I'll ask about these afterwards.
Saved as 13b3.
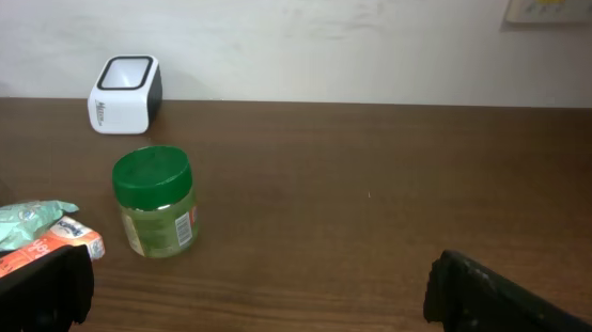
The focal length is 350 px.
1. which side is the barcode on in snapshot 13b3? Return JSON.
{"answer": "left"}
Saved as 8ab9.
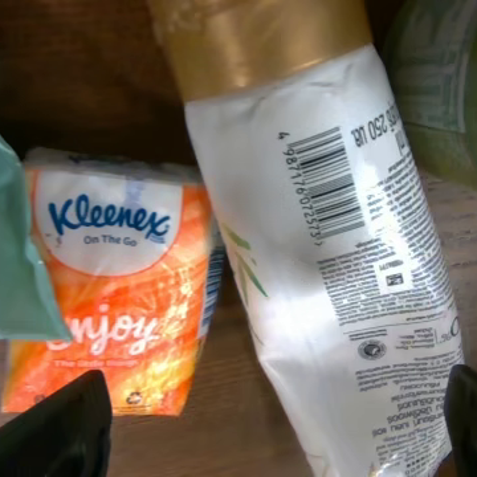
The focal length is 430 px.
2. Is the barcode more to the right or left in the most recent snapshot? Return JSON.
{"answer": "right"}
